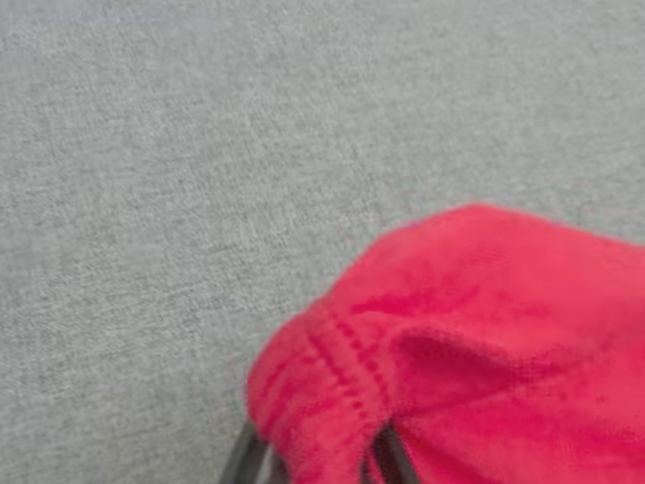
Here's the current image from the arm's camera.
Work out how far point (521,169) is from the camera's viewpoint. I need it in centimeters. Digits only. 20.9
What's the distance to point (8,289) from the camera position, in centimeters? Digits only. 16.5
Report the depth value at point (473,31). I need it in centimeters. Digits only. 24.3
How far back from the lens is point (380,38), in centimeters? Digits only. 23.5
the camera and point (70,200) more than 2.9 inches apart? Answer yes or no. Yes
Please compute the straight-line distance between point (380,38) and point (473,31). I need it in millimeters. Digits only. 35
